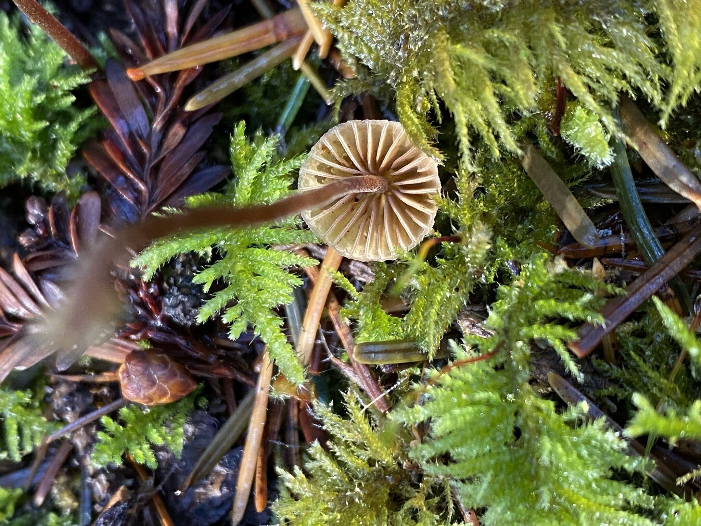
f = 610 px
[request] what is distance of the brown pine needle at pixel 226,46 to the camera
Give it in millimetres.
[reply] 55 millimetres
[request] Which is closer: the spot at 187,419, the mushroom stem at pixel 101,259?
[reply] the mushroom stem at pixel 101,259
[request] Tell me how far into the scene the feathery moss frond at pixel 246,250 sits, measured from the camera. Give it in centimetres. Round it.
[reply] 5 centimetres
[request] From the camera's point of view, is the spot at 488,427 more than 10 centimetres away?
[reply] no
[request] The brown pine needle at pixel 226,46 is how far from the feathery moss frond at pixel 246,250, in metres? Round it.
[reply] 0.02 metres
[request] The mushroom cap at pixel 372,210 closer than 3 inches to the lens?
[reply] yes
